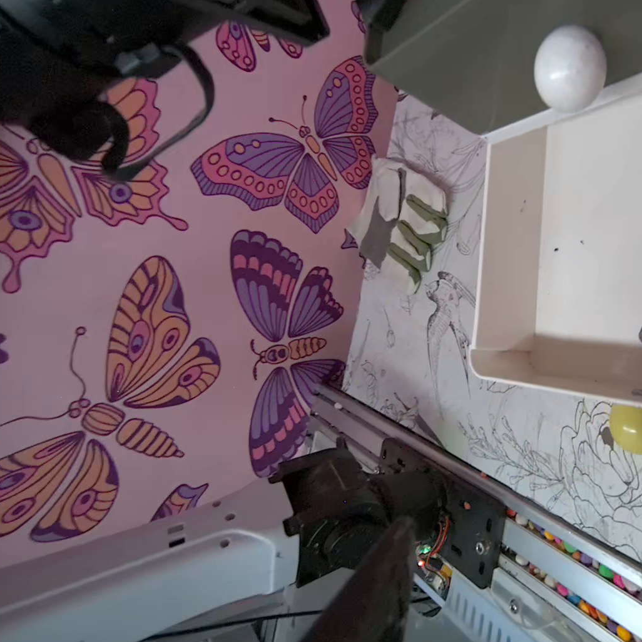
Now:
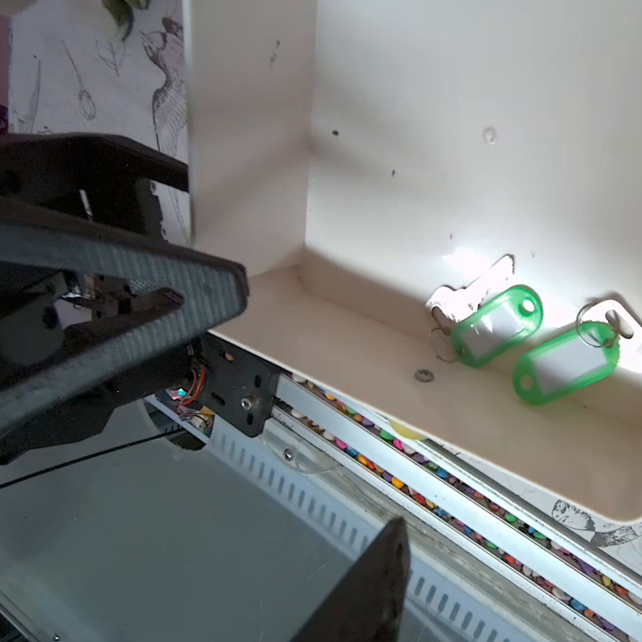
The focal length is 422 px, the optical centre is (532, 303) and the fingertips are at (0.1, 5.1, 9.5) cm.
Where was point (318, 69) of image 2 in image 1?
[544, 213]
